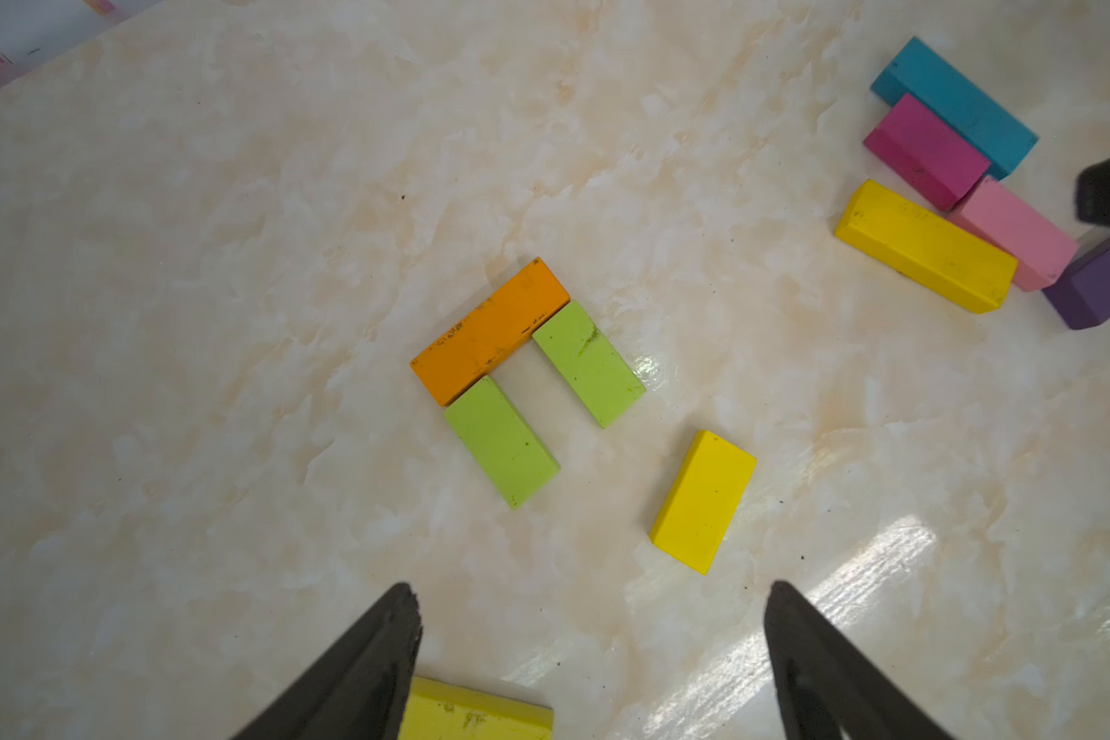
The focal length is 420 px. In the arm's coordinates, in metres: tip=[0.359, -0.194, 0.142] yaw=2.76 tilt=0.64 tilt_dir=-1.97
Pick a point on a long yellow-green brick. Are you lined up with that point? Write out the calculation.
Long yellow-green brick: at (476, 720)
Where the gripper would land, going straight down: (591, 516)
Gap right in the picture ≈ -0.055 m
Gap up in the picture ≈ -0.084 m
Picture right, in the arm's axes = (cos(yaw), sin(yaw)) = (cos(2.76), sin(2.76)) = (-0.928, 0.372)
Picture up, in the arm's axes = (-sin(yaw), cos(yaw)) = (-0.372, -0.928)
Move = gap right × picture right + gap up × picture up = -0.055 × (-0.928, 0.372) + (-0.084) × (-0.372, -0.928) = (0.082, 0.057) m
New position = tip + move = (0.359, -0.194) + (0.082, 0.057) = (0.441, -0.137) m
Distance to move = √(0.082² + 0.057²) = 0.100 m
Lined up (within 0.02 m)? 0.100 ≥ 0.02, so no
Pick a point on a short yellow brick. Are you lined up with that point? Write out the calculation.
Short yellow brick: at (703, 503)
Where the gripper would land, going straight down: (591, 516)
Gap right in the picture ≈ 0.055 m
Gap up in the picture ≈ 0.007 m
Picture right, in the arm's axes = (cos(yaw), sin(yaw)) = (cos(2.76), sin(2.76)) = (-0.928, 0.372)
Picture up, in the arm's axes = (-sin(yaw), cos(yaw)) = (-0.372, -0.928)
Move = gap right × picture right + gap up × picture up = 0.055 × (-0.928, 0.372) + 0.007 × (-0.372, -0.928) = (-0.054, 0.014) m
New position = tip + move = (0.359, -0.194) + (-0.054, 0.014) = (0.305, -0.180) m
Distance to move = √((-0.054)² + 0.014²) = 0.056 m
Lined up (within 0.02 m)? 0.056 ≥ 0.02, so no
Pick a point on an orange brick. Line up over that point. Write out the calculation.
Orange brick: at (491, 330)
Where the gripper would land, going straight down: (591, 516)
Gap right in the picture ≈ -0.053 m
Gap up in the picture ≈ 0.091 m
Picture right, in the arm's axes = (cos(yaw), sin(yaw)) = (cos(2.76), sin(2.76)) = (-0.928, 0.372)
Picture up, in the arm's axes = (-sin(yaw), cos(yaw)) = (-0.372, -0.928)
Move = gap right × picture right + gap up × picture up = -0.053 × (-0.928, 0.372) + 0.091 × (-0.372, -0.928) = (0.015, -0.104) m
New position = tip + move = (0.359, -0.194) + (0.015, -0.104) = (0.374, -0.298) m
Distance to move = √(0.015² + (-0.104)²) = 0.105 m
Already lined up (within 0.02 m)? 0.105 ≥ 0.02, so no
